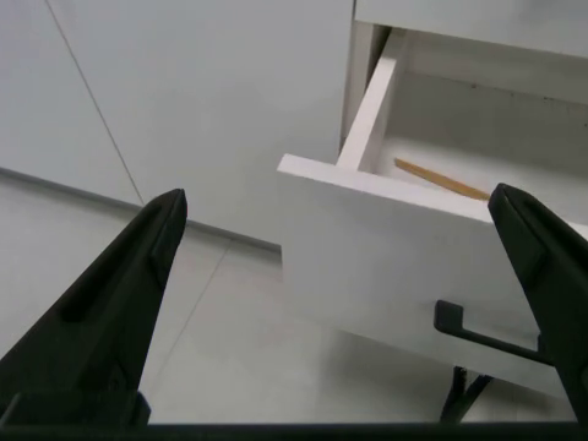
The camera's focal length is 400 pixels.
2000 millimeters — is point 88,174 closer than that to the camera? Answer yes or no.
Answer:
Yes.
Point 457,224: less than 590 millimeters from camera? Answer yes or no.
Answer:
Yes.
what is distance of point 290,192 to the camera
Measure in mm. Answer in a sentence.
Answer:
The range from the camera to point 290,192 is 285 millimeters.
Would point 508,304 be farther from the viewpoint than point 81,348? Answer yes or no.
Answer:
Yes.
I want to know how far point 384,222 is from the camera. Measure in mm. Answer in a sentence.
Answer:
Measured from the camera, point 384,222 is 274 millimeters away.
